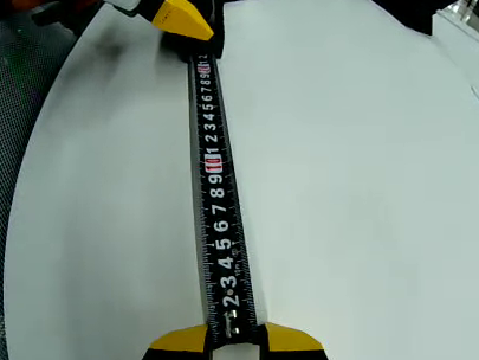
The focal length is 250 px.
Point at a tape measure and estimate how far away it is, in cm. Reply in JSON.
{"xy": [222, 250], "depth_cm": 12.2}
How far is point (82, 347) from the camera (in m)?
0.119
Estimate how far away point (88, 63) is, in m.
0.220
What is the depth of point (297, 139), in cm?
17.1
